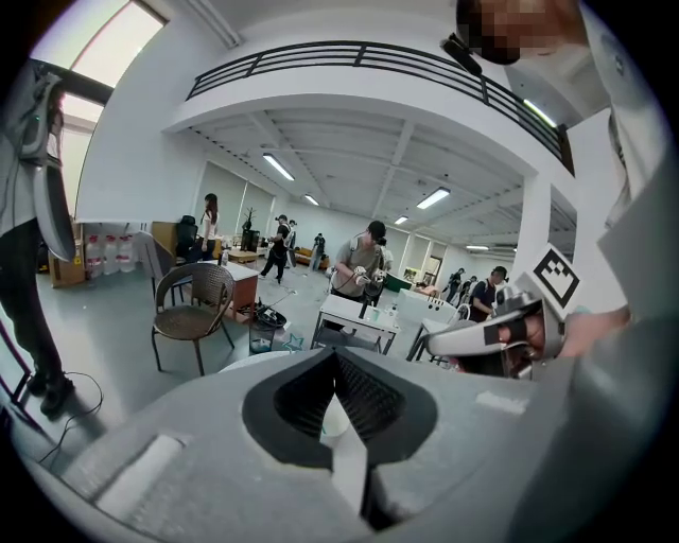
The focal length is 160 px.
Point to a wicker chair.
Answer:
(196,302)

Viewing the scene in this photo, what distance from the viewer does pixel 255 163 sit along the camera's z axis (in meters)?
3.753

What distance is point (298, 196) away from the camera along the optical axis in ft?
16.796

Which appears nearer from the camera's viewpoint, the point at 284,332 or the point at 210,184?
the point at 284,332

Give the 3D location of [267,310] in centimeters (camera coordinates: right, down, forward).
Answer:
(-97.6, 61.7, 219.2)

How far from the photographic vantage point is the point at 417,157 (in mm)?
1995

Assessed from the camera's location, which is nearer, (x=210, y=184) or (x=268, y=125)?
(x=268, y=125)

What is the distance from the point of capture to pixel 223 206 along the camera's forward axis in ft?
12.475

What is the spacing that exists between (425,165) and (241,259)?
4.613 meters

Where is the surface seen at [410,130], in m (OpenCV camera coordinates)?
(0.820, -1.498, 1.327)

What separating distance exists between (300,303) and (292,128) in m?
3.113

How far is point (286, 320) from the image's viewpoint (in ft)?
7.763

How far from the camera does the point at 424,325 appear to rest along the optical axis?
1562 mm

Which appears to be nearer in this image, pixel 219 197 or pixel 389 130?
pixel 389 130

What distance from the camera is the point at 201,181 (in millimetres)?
2770

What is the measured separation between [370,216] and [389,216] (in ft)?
1.936

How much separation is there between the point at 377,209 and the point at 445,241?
2370 mm

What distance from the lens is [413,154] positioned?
76.98 inches
